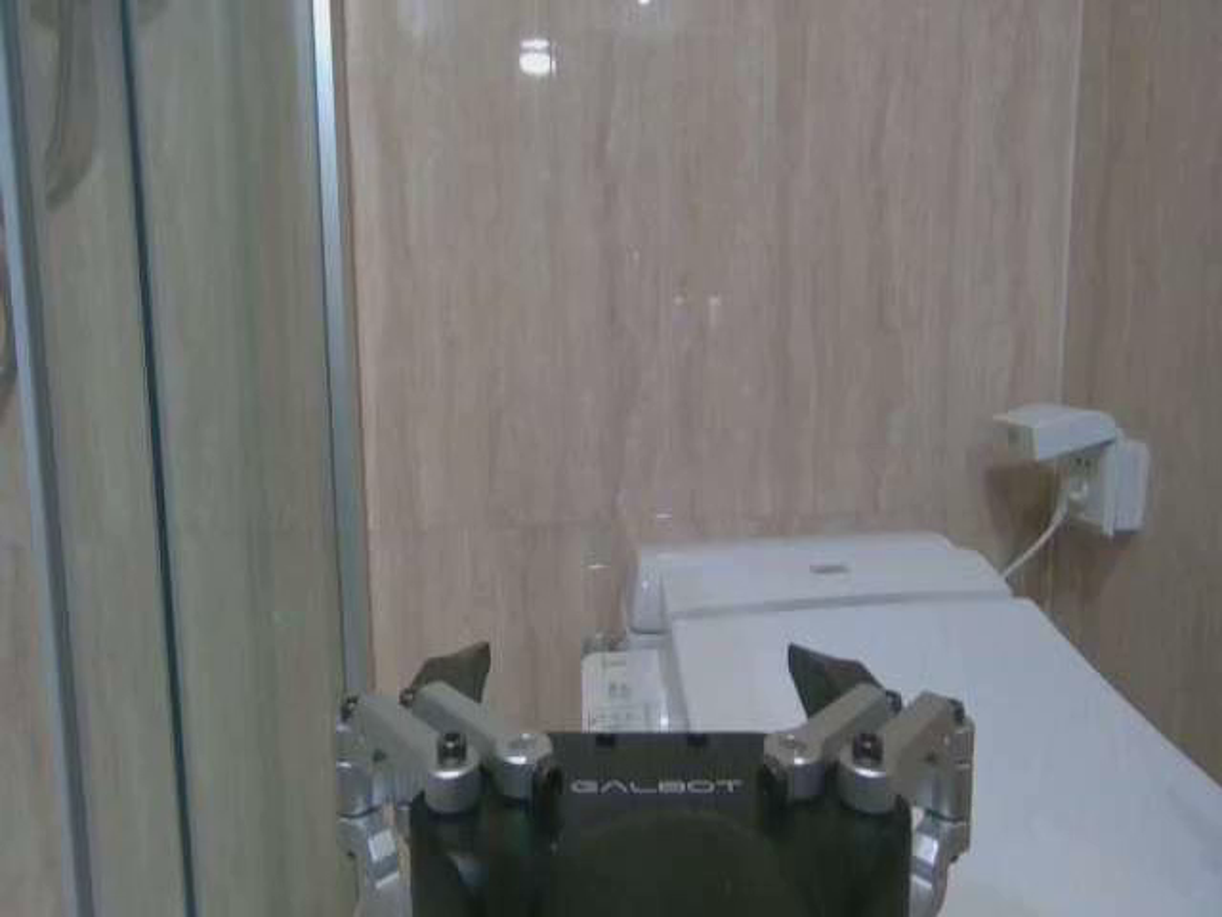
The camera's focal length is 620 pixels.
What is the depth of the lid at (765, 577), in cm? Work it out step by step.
Actual span ≈ 42.4 cm
Edges: (624, 592), (977, 555)
Span in pixels = sqrt((977 - 624)^2 + (592 - 555)^2) = 355 px
Distance from the camera = focal length * actual span / span in pixels = 620 * 42.4 / 355 = 74.1 cm
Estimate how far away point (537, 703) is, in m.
0.93
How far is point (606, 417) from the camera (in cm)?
92.0
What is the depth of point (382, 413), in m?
0.90
